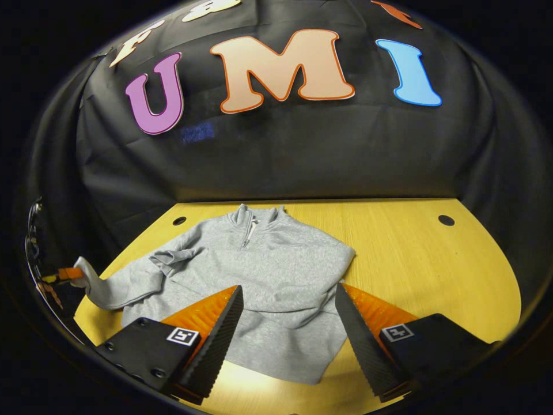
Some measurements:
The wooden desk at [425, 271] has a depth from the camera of 26.6 centimetres.
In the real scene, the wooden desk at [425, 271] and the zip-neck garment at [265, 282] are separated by 32.8 centimetres, point to point.
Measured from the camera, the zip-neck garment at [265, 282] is 30.5 centimetres away.
